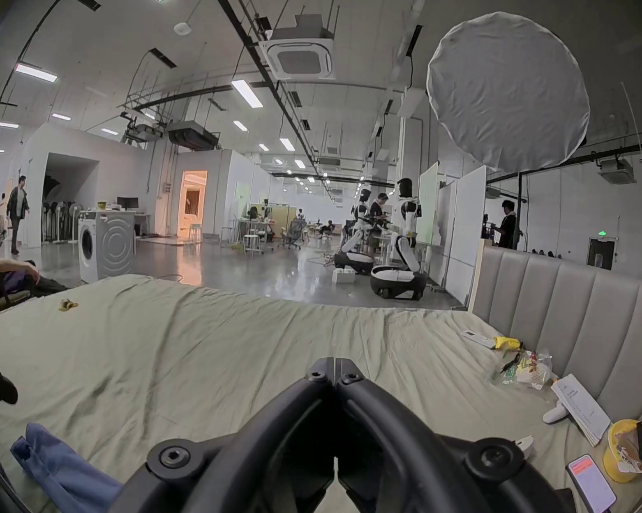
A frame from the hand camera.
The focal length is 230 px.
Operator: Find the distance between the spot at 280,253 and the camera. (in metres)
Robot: 5.82
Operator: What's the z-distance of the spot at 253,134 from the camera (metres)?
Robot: 7.18
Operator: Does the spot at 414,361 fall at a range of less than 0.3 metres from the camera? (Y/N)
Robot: N
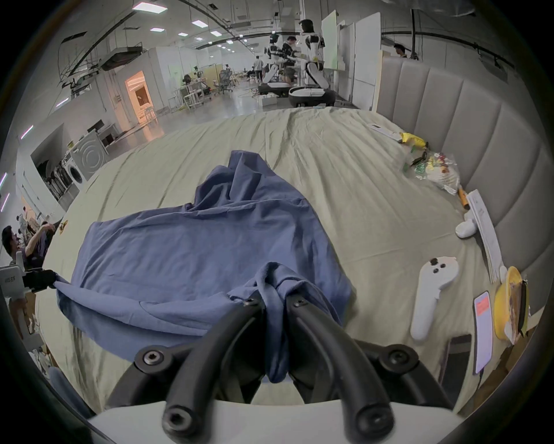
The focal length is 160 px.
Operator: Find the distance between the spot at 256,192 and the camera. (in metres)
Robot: 0.29
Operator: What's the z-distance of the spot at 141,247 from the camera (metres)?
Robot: 0.25
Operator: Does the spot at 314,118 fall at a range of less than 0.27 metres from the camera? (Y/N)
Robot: N
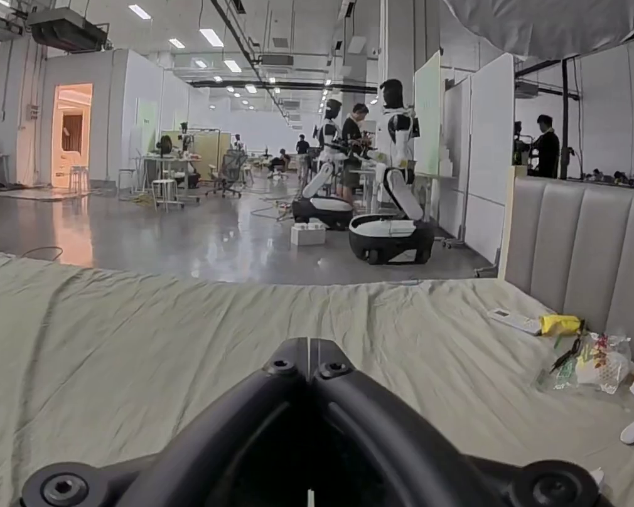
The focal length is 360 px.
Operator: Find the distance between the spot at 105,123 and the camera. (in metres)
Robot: 5.91
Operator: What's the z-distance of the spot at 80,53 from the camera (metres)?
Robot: 5.53
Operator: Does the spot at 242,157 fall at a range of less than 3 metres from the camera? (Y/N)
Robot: N
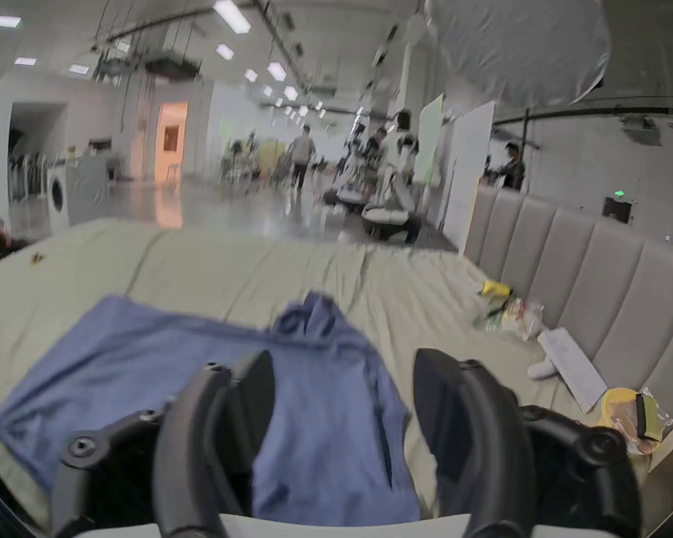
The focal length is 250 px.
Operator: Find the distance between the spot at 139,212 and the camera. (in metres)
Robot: 3.19
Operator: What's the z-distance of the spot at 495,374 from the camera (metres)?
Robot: 0.42
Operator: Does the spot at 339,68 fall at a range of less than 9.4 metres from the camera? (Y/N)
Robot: Y
